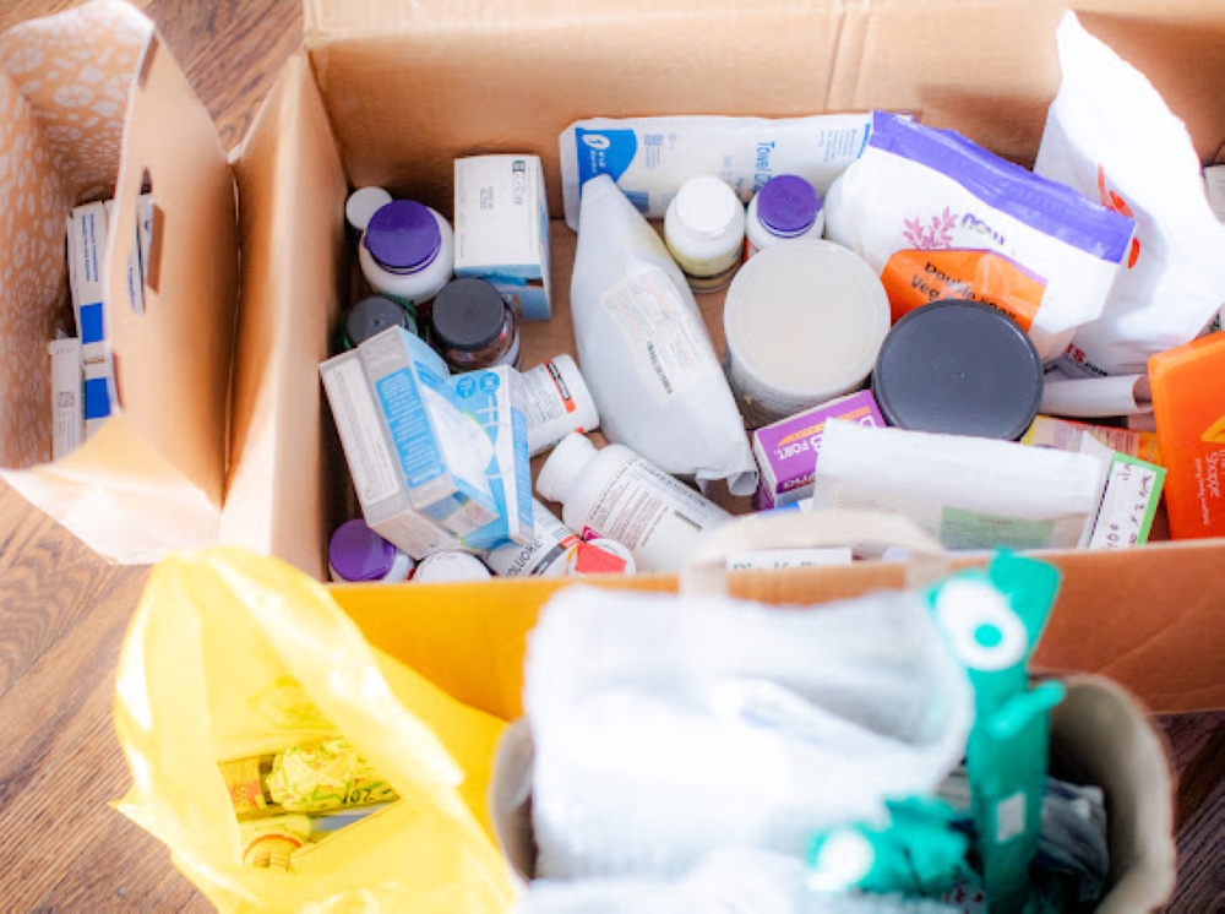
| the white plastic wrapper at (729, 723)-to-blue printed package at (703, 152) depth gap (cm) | 36 |
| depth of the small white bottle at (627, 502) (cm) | 109 |
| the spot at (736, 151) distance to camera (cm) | 115 |
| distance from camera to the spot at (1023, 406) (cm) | 105 |
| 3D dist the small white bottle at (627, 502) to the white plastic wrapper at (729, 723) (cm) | 32 |
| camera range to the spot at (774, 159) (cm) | 116 |
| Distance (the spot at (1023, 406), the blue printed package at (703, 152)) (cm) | 28 |
